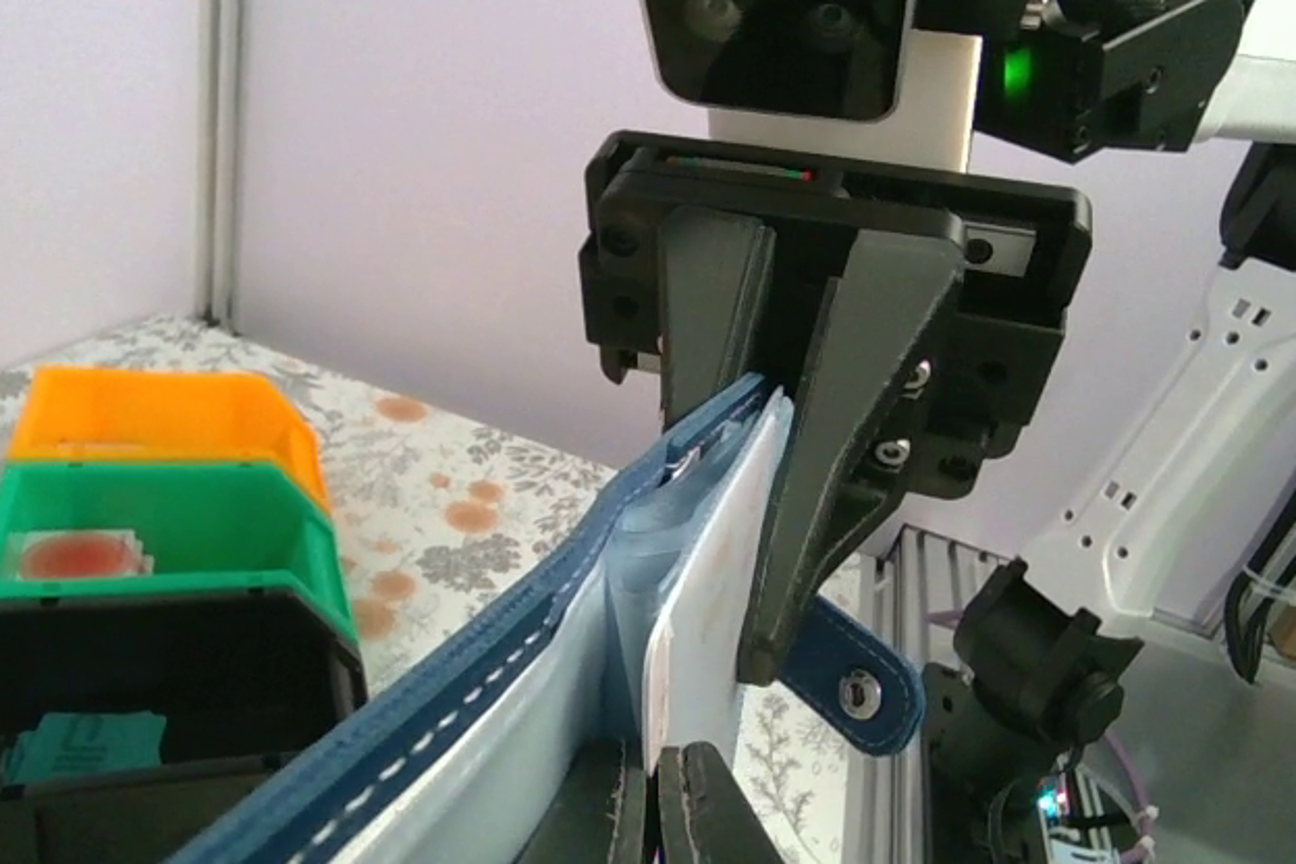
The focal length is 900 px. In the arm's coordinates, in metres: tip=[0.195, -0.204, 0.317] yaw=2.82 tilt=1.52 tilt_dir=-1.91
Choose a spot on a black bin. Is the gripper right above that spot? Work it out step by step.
Black bin: at (233, 665)
Going straight down, the gripper lands at: (654, 791)
Offset right in the picture ≈ -0.160 m
Offset up in the picture ≈ 0.293 m
Picture right, in the arm's axes = (cos(yaw), sin(yaw)) = (cos(2.82), sin(2.82)) = (-0.949, 0.316)
Picture up, in the arm's axes = (-sin(yaw), cos(yaw)) = (-0.316, -0.949)
Move = offset right × picture right + offset up × picture up = -0.160 × (-0.949, 0.316) + 0.293 × (-0.316, -0.949) = (0.059, -0.329) m
Target = tip + move = (0.195, -0.204) + (0.059, -0.329) = (0.254, -0.533) m
Distance to move = √(0.059² + (-0.329)²) = 0.334 m
Lined up (within 0.02 m)? 0.334 ≥ 0.02, so no
